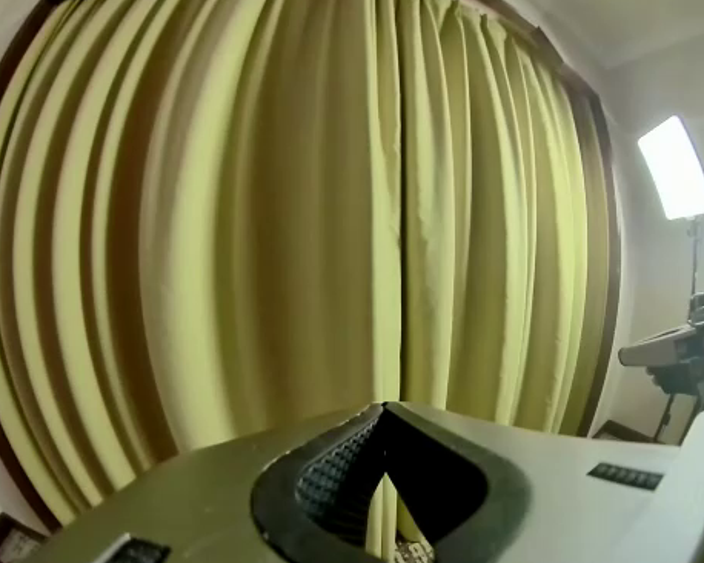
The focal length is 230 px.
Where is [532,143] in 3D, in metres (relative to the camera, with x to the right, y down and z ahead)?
(0.735, -0.594, 0.715)

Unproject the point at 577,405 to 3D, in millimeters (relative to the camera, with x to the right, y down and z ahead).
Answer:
(1193, 678, 807)

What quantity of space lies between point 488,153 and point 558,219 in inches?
16.94

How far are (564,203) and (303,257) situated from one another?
3.529 feet

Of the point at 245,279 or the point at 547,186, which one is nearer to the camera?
the point at 245,279

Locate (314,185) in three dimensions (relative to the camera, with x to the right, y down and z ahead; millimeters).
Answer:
(-89, -219, 512)

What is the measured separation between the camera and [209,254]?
48.4 cm

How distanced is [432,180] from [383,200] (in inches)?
6.52

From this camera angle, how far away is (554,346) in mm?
744

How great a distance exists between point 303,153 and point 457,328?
0.68 metres

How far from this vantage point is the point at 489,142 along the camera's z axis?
64.8 cm

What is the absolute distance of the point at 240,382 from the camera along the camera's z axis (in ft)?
1.71

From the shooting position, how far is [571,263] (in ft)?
2.42

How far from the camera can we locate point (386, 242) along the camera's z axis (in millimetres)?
559

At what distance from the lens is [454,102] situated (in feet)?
2.06

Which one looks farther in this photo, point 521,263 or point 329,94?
point 521,263

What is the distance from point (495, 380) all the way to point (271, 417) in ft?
2.36

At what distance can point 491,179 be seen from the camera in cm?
65.5

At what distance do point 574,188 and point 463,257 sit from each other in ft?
2.47

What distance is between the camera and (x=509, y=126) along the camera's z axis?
658 millimetres
